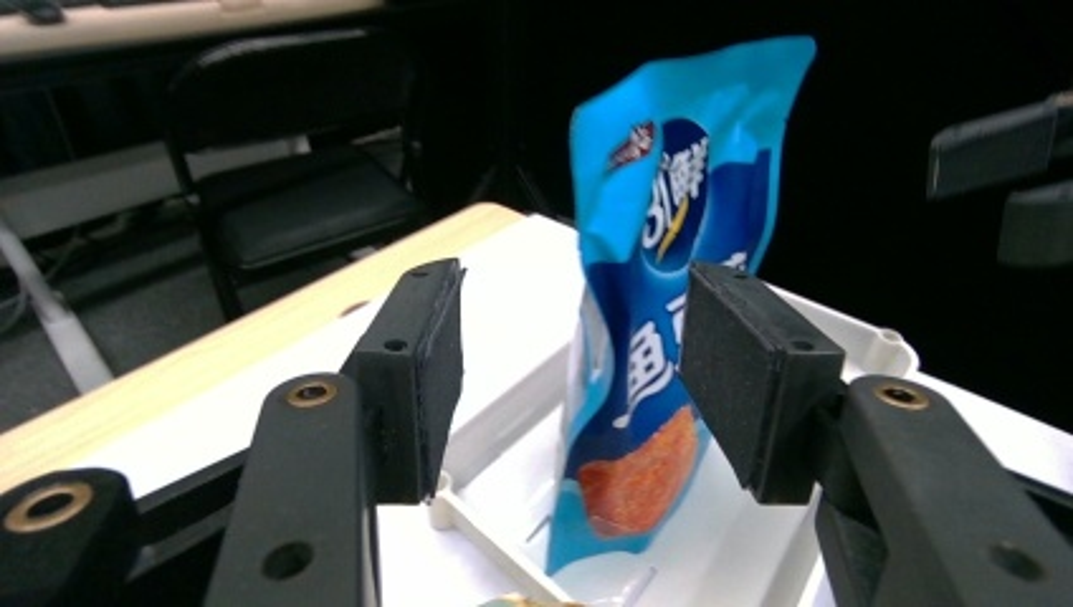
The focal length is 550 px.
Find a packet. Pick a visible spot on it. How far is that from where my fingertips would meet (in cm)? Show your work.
Where the fingertips would meet: at (585, 313), depth ≈ 11.2 cm
Packet: at (676, 137), depth ≈ 22.5 cm
Forward = object depth - fingertip depth = 22.5 - 11.2 = 11.3 cm
Right of the fingertips ≈ 4.8 cm
Down from the fingertips ≈ -7.0 cm
Distance = √(forward² + right² + down²) = √(11.3² + 4.8² + (-7.0)²) = 14.1 cm
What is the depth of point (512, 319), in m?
0.49
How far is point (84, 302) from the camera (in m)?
1.51
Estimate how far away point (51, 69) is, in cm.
80.6
